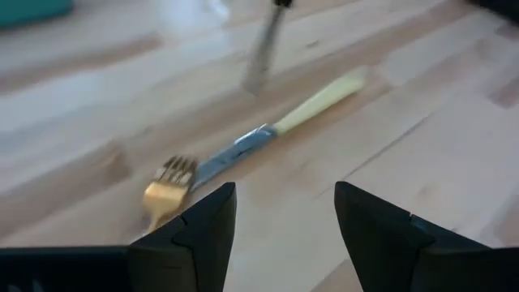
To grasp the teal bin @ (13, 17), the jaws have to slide left.
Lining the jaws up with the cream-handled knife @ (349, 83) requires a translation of 3.2in to the right and 1.0in up.
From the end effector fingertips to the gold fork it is 4.0in.
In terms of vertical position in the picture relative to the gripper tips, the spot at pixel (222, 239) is further down.
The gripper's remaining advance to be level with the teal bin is 7.9in.
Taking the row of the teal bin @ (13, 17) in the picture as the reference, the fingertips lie below it.
